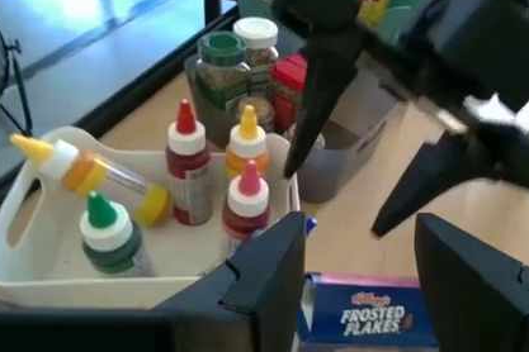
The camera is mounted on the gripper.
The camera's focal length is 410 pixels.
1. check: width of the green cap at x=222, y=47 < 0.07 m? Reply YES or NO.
YES.
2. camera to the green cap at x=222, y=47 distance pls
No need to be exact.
0.39 m.
